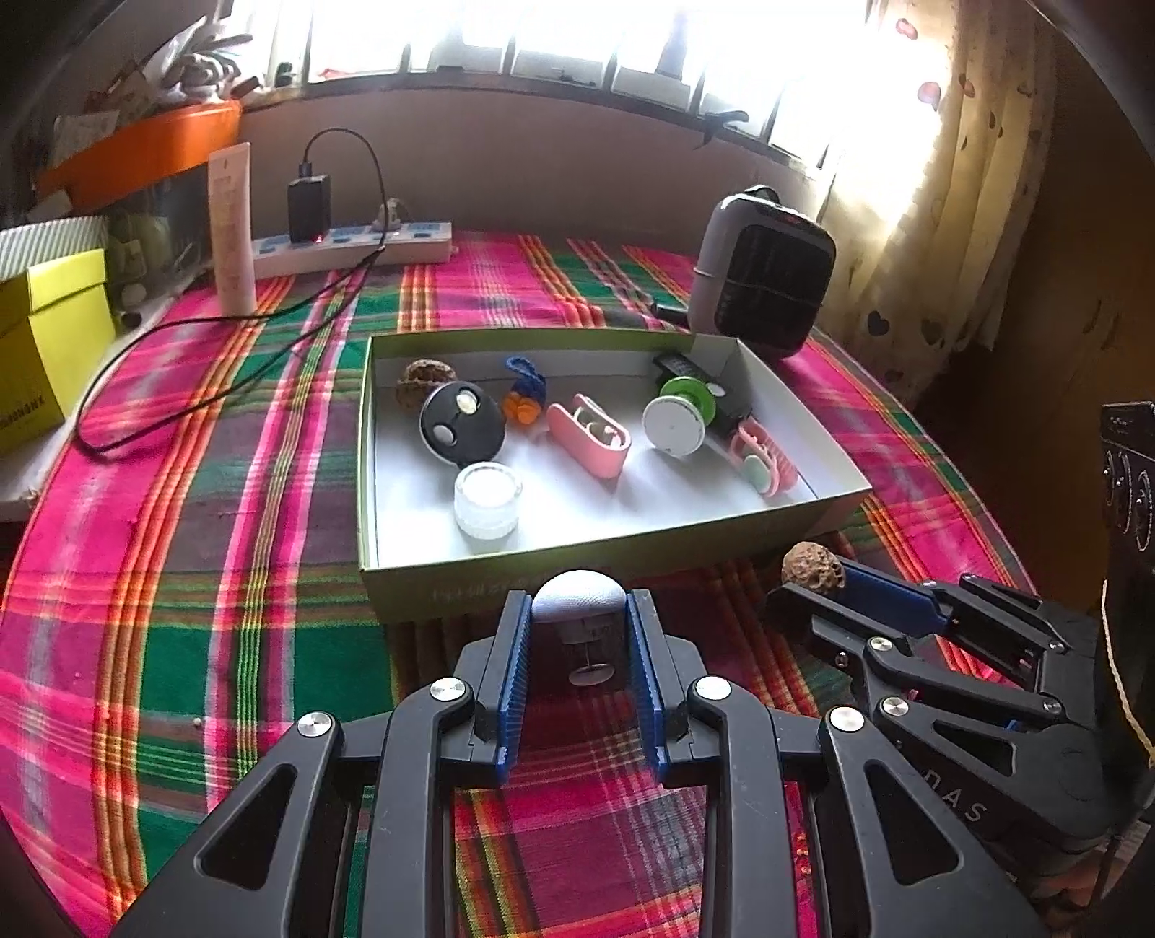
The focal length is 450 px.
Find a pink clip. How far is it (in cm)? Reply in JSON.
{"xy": [587, 434], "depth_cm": 20.7}
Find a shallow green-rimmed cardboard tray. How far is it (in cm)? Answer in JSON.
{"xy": [406, 512], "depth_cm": 17.8}
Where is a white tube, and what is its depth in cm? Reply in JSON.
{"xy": [234, 258], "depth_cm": 23.0}
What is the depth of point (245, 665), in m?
0.119
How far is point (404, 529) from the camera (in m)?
0.172
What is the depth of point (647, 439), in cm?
24.2
